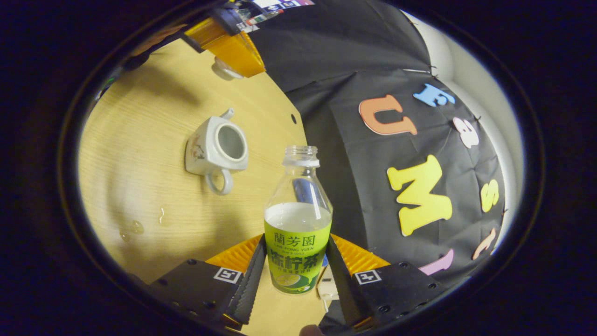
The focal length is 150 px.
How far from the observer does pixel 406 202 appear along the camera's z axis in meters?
0.534

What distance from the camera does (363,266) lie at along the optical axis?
0.249 ft

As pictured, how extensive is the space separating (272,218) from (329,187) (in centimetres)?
59.1

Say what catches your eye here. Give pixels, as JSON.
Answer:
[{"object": "green-labelled water bottle", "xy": [298, 219]}, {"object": "teapot lid", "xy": [225, 70]}, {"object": "white teapot", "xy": [216, 146]}]

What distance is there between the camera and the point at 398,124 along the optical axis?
2.127 feet

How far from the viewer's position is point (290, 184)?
0.404ft

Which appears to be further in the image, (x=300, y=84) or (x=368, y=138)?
(x=300, y=84)

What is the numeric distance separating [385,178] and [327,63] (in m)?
0.858

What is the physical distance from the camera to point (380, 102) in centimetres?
71.4

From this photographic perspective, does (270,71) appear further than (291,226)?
Yes

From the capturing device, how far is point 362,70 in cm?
80.2

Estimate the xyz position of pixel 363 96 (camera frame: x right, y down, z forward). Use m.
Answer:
(0.395, -0.525, 0.755)

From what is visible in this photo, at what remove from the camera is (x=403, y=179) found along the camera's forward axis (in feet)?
1.870

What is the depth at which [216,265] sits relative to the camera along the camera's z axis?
0.216ft

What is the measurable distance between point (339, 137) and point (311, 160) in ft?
2.168

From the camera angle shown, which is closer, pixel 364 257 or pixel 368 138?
pixel 364 257

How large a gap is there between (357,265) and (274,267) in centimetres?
8.5

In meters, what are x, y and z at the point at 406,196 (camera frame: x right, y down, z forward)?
(0.481, 0.126, 0.543)
